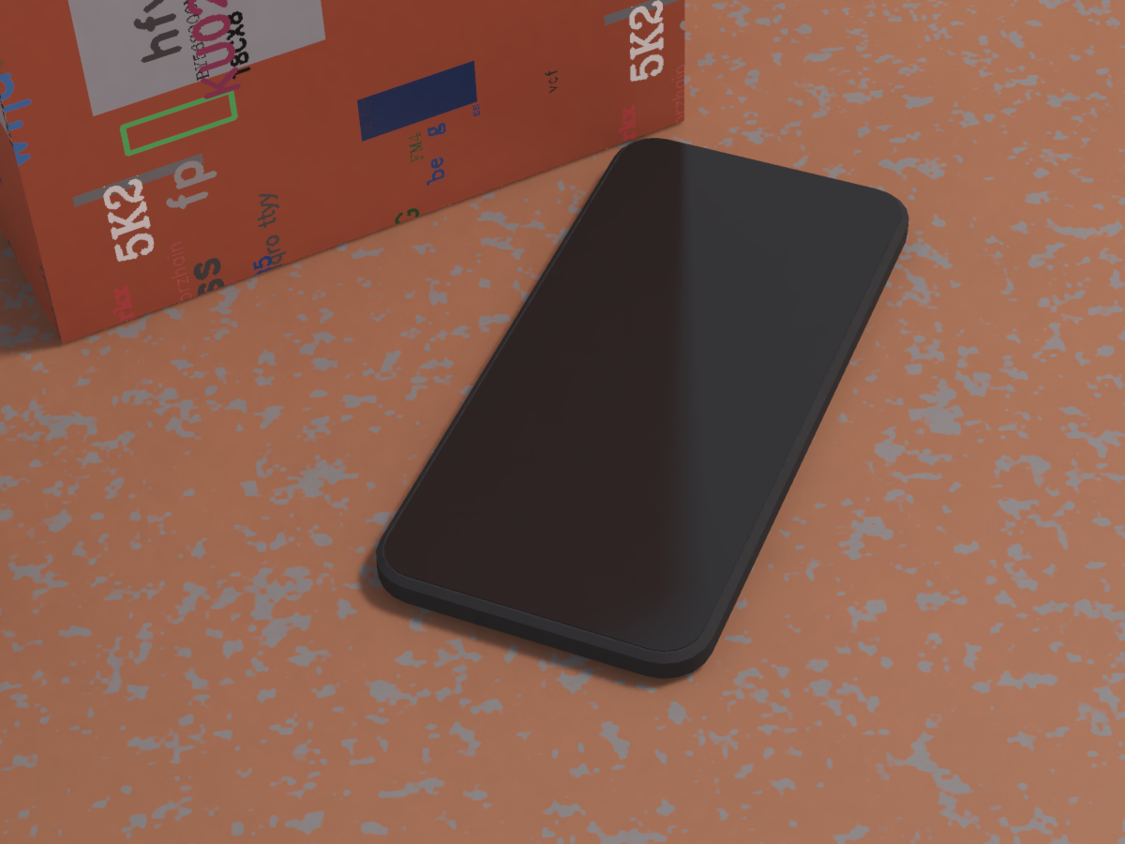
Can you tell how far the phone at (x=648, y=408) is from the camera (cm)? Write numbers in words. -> fifty-six centimetres
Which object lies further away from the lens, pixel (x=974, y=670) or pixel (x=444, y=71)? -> pixel (x=444, y=71)
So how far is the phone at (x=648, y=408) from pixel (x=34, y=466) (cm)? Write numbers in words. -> fourteen centimetres
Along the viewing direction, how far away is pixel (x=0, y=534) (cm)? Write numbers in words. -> fifty-five centimetres
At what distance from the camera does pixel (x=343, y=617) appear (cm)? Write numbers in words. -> fifty-three centimetres
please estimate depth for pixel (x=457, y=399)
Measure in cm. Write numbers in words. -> fifty-eight centimetres
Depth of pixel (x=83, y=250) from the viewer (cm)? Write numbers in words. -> fifty-eight centimetres
